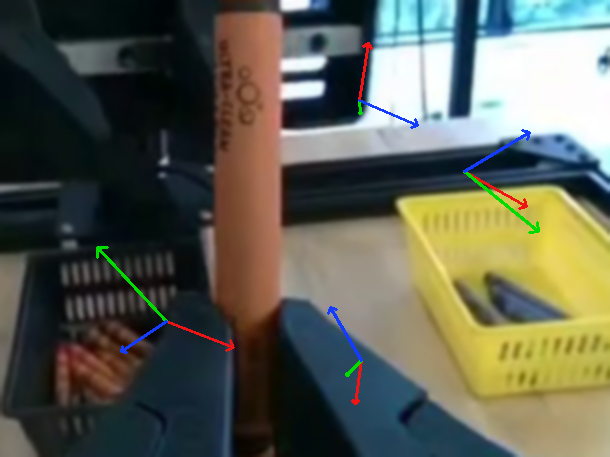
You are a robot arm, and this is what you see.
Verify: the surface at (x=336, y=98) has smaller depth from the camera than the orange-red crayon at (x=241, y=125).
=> No.
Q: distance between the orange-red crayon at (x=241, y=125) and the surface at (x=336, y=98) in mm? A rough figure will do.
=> approx 170 mm
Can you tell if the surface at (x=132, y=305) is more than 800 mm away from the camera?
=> No.
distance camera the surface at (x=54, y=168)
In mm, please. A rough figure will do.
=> Close to 169 mm.
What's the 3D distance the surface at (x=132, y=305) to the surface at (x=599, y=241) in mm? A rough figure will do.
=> roughly 293 mm
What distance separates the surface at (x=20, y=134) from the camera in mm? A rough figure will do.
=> About 178 mm from the camera.
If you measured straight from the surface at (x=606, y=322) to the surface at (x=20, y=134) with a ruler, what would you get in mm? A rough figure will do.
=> Around 345 mm.
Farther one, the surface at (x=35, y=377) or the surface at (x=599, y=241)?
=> Probably the surface at (x=599, y=241).
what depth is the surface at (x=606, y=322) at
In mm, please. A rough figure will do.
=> Depth: 435 mm.
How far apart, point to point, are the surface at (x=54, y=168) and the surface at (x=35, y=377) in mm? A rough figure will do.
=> Around 279 mm.
